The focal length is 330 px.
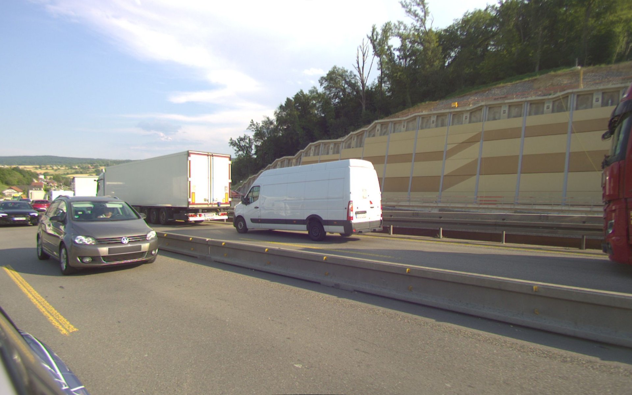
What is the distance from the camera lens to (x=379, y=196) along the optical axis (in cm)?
1169

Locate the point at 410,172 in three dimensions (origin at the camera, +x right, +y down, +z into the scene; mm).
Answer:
(16110, -3753, 53129)

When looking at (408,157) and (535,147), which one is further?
(408,157)

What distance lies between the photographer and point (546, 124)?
139 ft

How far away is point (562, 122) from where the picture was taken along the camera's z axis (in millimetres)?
41463

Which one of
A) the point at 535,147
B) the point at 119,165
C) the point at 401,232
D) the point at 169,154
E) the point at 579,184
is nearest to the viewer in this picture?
the point at 401,232

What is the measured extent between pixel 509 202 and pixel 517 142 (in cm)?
807

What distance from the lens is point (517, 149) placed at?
44.1 m

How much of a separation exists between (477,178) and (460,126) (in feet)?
27.0

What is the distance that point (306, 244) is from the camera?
425 inches

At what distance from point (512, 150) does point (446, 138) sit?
9.20 m

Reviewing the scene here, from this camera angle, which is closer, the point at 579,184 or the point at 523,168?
the point at 579,184

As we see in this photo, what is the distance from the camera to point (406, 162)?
5394 cm

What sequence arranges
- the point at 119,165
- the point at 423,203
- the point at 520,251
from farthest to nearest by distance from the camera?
the point at 423,203, the point at 119,165, the point at 520,251

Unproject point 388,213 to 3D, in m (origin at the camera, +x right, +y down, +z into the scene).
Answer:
(3.10, 0.65, 13.10)

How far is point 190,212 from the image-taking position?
57.1 feet

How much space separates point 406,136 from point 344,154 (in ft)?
40.3

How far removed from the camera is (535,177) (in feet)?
139

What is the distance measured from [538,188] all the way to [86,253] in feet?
160

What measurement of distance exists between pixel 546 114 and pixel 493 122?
20.2 ft

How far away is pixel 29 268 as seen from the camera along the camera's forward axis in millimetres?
7212

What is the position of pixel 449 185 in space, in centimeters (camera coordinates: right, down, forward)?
(2059, -152, 4901)
